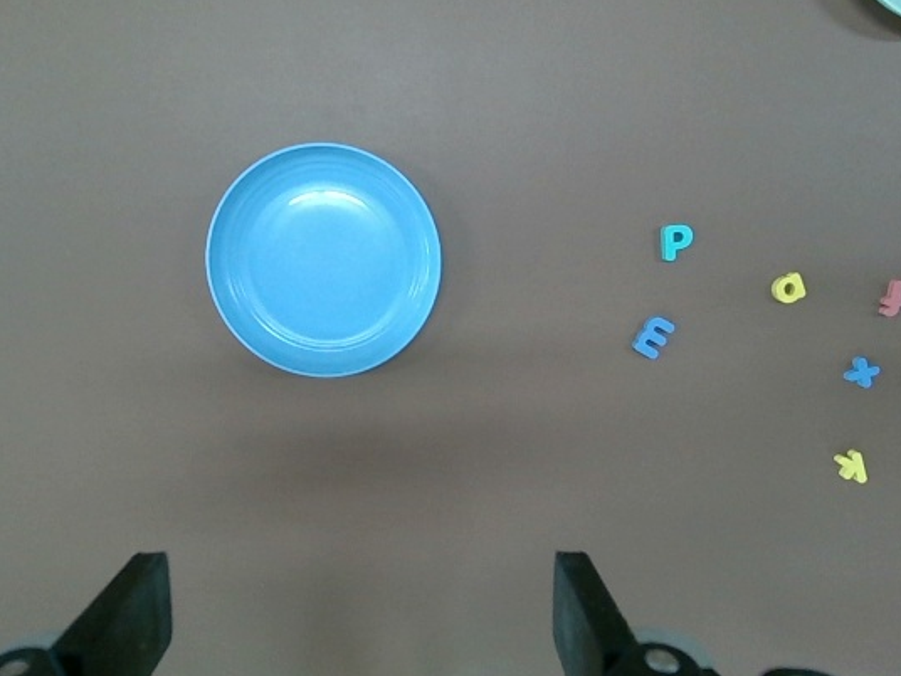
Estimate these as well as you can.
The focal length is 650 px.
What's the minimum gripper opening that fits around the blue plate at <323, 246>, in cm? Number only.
19.5

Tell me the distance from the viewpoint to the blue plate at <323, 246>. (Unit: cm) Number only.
56.6

